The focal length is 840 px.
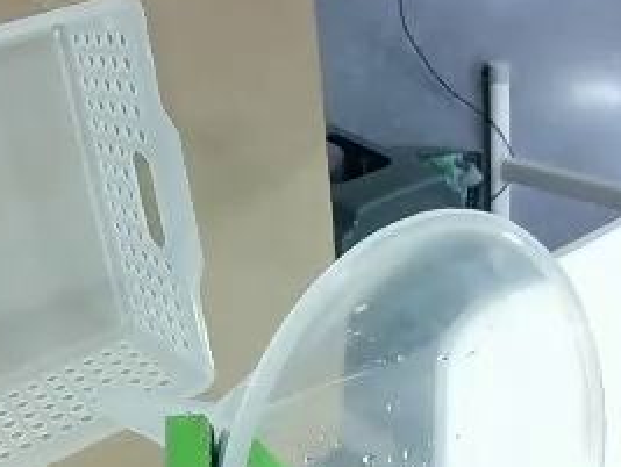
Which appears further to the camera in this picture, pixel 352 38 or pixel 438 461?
pixel 352 38

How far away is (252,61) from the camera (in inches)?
20.10

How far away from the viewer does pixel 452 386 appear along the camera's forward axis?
21.4 cm

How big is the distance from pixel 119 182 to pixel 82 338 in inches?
3.92

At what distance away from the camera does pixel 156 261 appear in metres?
0.443

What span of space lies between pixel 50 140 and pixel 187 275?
0.345ft

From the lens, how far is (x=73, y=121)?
445mm

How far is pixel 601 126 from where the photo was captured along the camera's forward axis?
2.395 metres

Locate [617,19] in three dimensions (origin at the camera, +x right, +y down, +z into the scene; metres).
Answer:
(0.918, -0.626, 2.354)

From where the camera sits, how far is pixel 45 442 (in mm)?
402

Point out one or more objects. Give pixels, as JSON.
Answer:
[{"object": "clear dish", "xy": [440, 405]}]

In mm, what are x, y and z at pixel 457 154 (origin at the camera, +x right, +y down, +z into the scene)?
(354, -189, 2016)

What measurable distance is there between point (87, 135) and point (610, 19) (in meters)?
2.201

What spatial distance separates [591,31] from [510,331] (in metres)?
2.279

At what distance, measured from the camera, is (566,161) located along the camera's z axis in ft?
7.612

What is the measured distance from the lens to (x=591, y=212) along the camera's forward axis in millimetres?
2417

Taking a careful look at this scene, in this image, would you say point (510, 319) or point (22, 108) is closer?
point (510, 319)
